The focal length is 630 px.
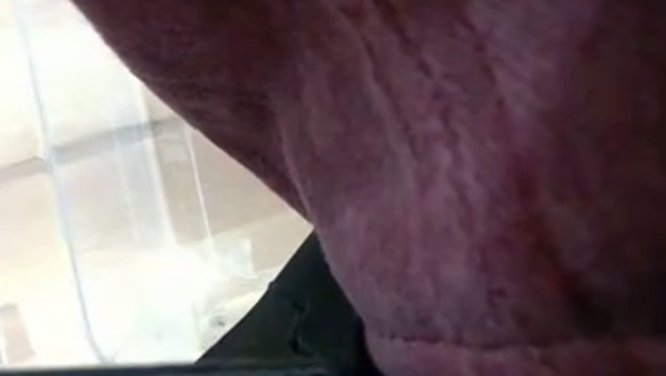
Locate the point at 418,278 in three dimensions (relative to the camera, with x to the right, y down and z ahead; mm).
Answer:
(8, 9, 62)

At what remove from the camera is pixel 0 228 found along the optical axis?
25.2 cm

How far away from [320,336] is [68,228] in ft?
0.725

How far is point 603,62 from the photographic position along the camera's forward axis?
4.8 cm

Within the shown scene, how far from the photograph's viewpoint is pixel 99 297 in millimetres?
264

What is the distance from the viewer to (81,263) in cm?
26.1

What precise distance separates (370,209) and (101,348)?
231mm

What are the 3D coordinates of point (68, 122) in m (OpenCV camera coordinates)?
(-0.110, -0.027, 0.254)

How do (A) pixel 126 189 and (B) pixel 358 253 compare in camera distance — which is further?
(A) pixel 126 189

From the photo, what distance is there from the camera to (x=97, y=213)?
0.261 meters

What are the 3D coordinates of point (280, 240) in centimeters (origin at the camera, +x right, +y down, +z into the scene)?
(-2.3, 2.2, 27.7)

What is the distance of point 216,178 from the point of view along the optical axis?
270 millimetres

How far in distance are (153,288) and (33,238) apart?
0.053 m

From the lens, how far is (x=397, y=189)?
64mm

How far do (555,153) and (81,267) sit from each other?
246mm

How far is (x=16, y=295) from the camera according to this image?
10.07 inches

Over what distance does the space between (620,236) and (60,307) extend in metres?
0.254

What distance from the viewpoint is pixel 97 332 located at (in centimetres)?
26.4

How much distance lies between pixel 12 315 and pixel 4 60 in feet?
0.339

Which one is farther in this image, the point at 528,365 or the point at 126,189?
the point at 126,189
